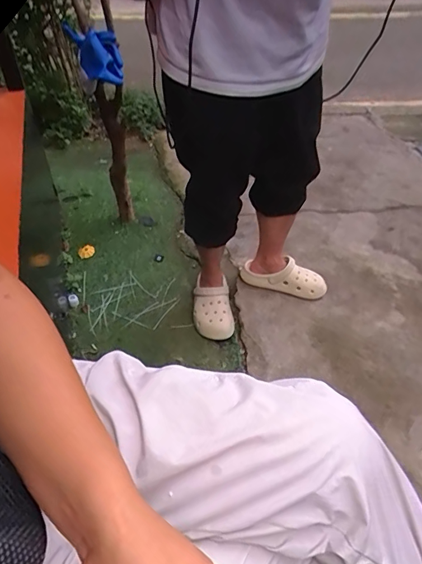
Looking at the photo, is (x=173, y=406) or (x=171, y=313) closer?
(x=173, y=406)

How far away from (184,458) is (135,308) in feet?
3.273

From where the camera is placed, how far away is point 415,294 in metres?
1.449

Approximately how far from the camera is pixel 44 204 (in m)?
1.643

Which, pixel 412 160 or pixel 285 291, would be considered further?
pixel 412 160

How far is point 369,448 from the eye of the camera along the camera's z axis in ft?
1.291

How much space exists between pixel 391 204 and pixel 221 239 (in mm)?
1025

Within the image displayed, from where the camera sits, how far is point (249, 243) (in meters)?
1.585

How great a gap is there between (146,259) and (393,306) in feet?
2.726

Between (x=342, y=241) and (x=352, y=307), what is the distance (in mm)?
444

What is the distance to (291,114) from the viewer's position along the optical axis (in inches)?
34.75

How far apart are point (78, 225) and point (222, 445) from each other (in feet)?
4.599

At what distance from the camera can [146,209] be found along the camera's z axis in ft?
5.768

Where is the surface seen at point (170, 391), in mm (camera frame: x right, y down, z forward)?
(-39, 106, 420)

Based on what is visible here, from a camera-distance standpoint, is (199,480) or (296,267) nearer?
(199,480)

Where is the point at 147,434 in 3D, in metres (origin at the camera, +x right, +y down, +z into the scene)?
(-0.056, 0.135, 0.381)

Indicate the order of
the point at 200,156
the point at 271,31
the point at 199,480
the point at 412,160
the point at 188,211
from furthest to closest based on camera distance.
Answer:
1. the point at 412,160
2. the point at 188,211
3. the point at 200,156
4. the point at 271,31
5. the point at 199,480

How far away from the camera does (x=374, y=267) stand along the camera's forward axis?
1.524m

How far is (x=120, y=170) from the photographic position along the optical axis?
148.7cm

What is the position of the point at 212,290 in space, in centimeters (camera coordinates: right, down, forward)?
(0.6, 2.6, 128.1)

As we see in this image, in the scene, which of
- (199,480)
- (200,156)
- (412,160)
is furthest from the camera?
(412,160)

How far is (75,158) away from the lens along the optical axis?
7.496 ft

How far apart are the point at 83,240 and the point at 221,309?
60.4 centimetres
